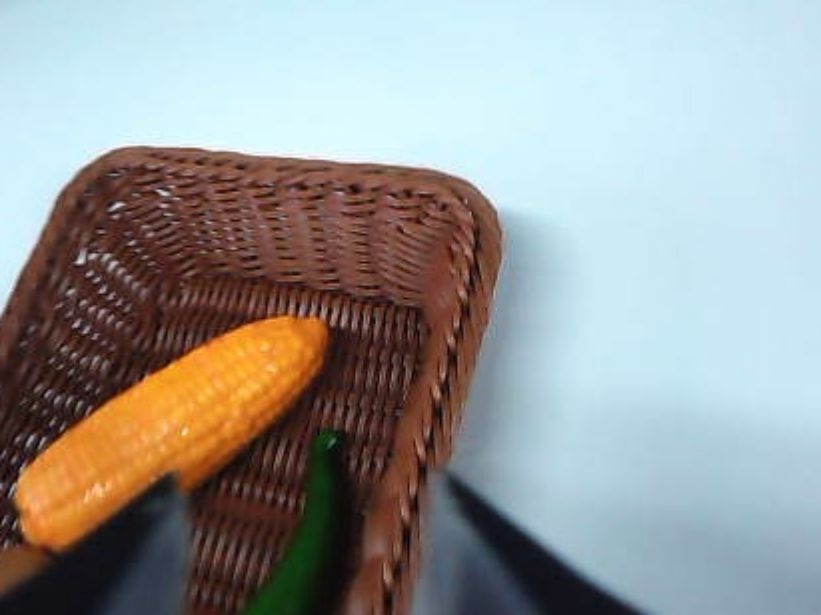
Physically, the corn is about 0.133 m in length.
In reality, the corn is 0.044 m wide.
Along the camera's viewing axis, the corn is 0.330 m out.
Straight-line distance, the basket seen at x=254, y=226 to the corn seen at x=176, y=424: 0.098 m.
